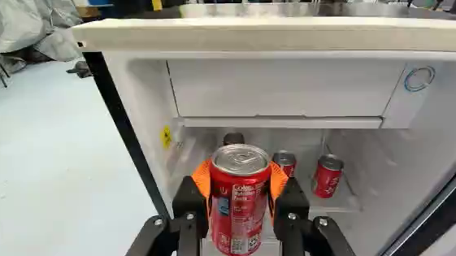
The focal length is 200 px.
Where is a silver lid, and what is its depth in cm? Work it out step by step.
Position in the image: (329, 161)
Endpoints: (319, 162), (343, 162)
Size in pixels = 343 - 319 = 24 px
Actual size ≈ 5.5 cm
Distance = focal length * actual size / size in pixels = 200 * 5.5 / 24 = 45.8 cm
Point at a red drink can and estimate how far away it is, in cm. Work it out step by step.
Position in the image: (326, 179)
Endpoints: (321, 196), (333, 155)
Size in pixels = sqrt((333 - 321)^2 + (196 - 155)^2) = 43 px
Actual size ≈ 10.5 cm
Distance = focal length * actual size / size in pixels = 200 * 10.5 / 43 = 48.8 cm
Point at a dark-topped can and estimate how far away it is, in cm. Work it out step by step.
Position in the image: (284, 158)
Endpoints: (278, 152), (294, 169)
Size in pixels = sqrt((294 - 278)^2 + (169 - 152)^2) = 23 px
Actual size ≈ 5.5 cm
Distance = focal length * actual size / size in pixels = 200 * 5.5 / 23 = 47.8 cm
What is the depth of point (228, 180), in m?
0.170
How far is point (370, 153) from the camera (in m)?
0.415
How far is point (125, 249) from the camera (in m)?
0.771
